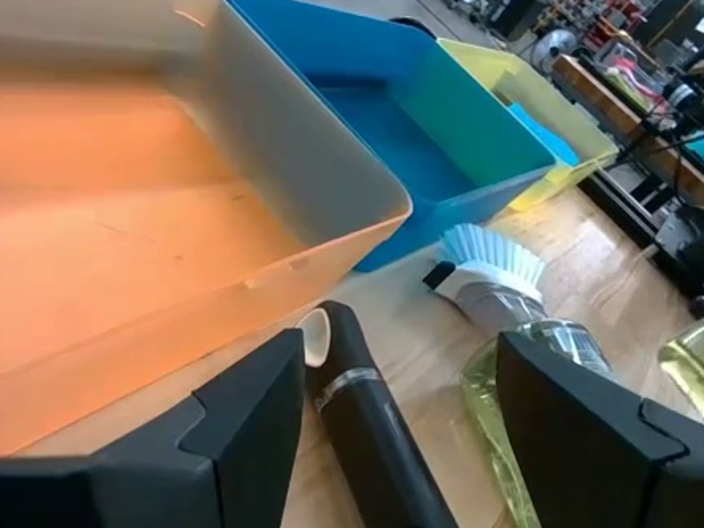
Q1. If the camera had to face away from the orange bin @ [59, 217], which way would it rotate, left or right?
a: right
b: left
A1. a

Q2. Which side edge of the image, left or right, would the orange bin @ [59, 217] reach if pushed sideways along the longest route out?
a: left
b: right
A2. b

